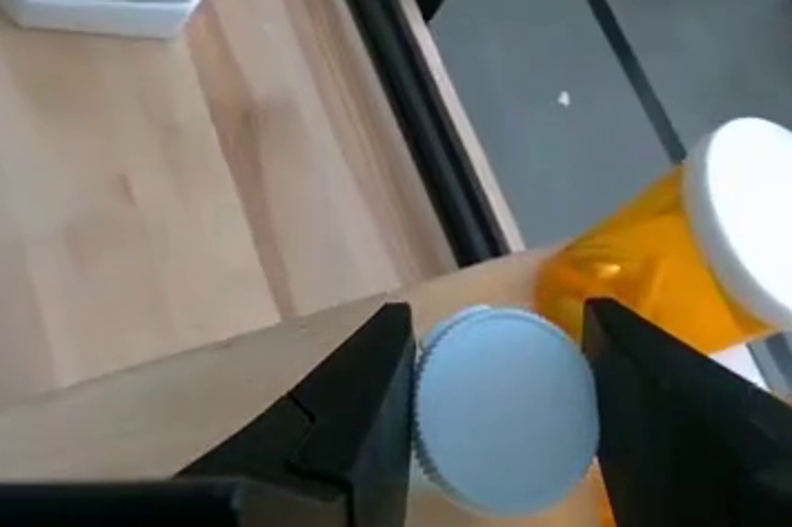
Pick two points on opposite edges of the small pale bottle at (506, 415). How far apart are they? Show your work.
Real span ≈ 2.7 cm
Endpoints: (506, 307), (506, 516)
Span in pixels = 516 − 307 = 209 px
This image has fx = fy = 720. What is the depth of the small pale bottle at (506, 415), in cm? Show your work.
Distance = focal length × real span / span in pixels = 720 × 2.7 / 209 = 9.3 cm
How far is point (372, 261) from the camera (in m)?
0.346
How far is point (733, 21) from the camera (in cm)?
222.9
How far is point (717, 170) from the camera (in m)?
0.141
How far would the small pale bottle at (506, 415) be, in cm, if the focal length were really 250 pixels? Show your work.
Distance = focal length × real span / span in pixels = 250 × 2.7 / 209 = 3.2 cm
